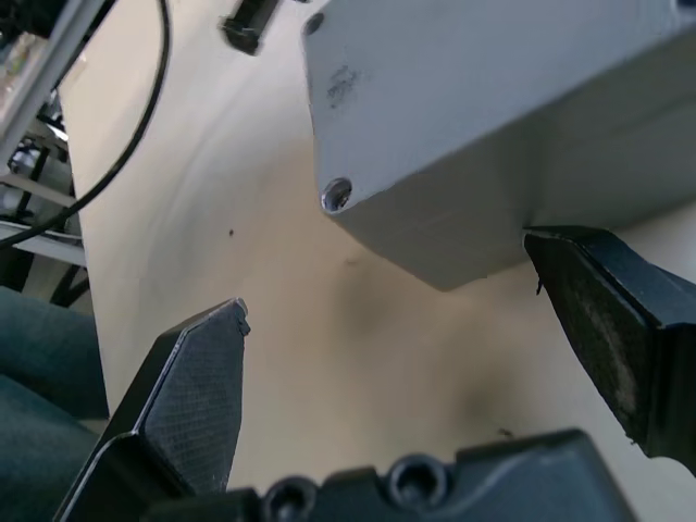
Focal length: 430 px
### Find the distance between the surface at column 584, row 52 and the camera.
The camera is 6.6 centimeters from the surface at column 584, row 52.

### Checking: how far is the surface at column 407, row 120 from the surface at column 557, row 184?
They're about 3.4 centimeters apart.

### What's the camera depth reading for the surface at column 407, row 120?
It's about 8.6 centimeters away.

